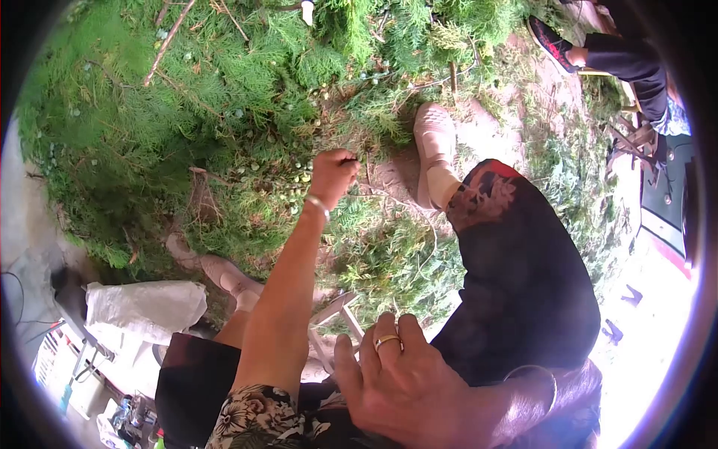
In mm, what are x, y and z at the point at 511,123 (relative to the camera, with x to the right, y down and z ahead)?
(423, -240, 452)

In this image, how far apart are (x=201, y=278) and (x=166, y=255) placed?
136mm

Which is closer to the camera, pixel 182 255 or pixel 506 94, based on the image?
pixel 506 94

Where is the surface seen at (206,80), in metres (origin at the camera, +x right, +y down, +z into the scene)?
(-0.222, -0.210, 0.261)

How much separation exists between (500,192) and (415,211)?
0.257 m

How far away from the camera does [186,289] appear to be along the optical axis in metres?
0.547

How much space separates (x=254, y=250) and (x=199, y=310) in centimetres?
29.9

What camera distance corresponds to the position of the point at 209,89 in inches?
10.89

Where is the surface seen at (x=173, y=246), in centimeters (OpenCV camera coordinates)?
(-50.9, 9.1, 51.7)

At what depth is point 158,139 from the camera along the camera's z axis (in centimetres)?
30.5

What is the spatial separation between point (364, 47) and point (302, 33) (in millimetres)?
109

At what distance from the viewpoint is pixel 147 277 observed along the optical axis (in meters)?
0.537

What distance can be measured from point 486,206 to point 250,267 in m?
0.535

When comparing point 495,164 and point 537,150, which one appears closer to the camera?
point 495,164

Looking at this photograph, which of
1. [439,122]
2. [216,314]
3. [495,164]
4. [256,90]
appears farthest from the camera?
[216,314]

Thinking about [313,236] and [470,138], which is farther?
[470,138]

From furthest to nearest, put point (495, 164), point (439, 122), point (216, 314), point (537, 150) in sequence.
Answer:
point (216, 314)
point (537, 150)
point (439, 122)
point (495, 164)

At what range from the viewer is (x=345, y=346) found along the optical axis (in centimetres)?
18.0

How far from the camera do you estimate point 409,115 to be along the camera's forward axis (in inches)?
17.54

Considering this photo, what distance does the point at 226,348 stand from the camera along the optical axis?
30.7cm

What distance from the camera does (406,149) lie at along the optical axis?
470 millimetres

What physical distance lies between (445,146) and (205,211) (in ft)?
1.856

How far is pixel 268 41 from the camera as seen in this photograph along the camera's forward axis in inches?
10.93
